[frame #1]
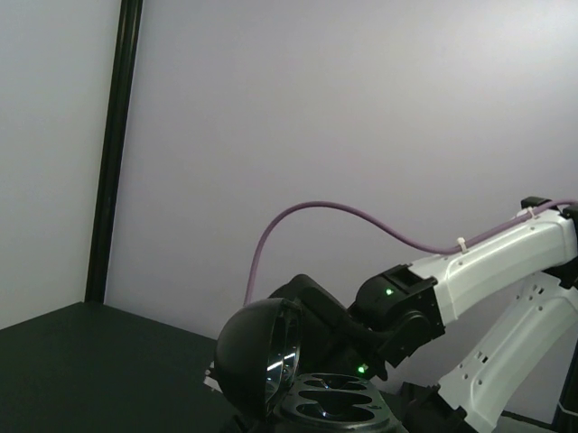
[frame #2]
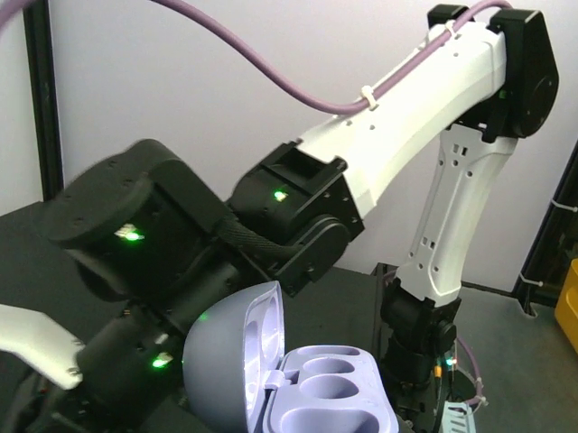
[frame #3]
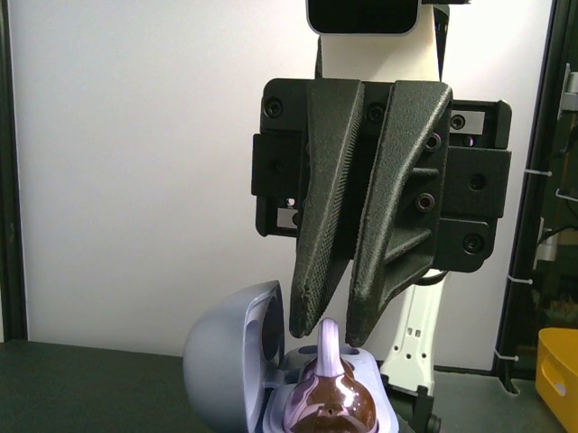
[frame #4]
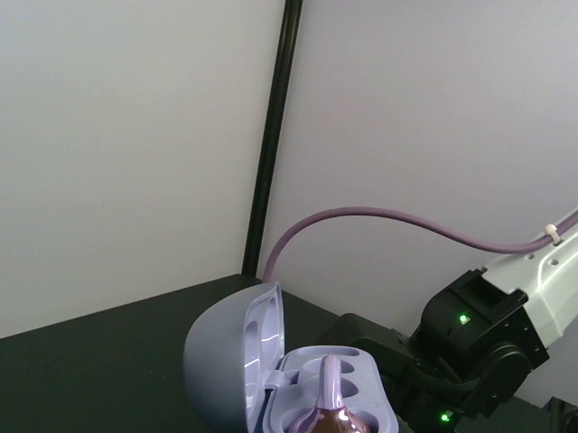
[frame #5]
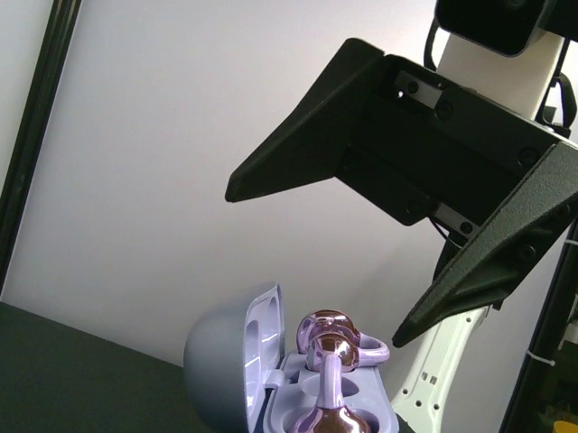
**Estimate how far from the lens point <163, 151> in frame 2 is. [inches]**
7.7 in.

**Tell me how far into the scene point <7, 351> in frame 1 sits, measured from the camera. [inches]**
26.8 in.

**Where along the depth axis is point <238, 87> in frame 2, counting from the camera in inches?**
28.4 in.

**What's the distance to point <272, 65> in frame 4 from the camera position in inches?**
35.7 in.

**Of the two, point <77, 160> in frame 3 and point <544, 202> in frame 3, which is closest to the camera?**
Point <544, 202> in frame 3.

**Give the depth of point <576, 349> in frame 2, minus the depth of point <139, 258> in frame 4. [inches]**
-7.0 in.

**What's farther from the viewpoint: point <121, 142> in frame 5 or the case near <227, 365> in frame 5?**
Point <121, 142> in frame 5.

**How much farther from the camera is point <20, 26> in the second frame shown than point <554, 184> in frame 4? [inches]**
5.3 in.

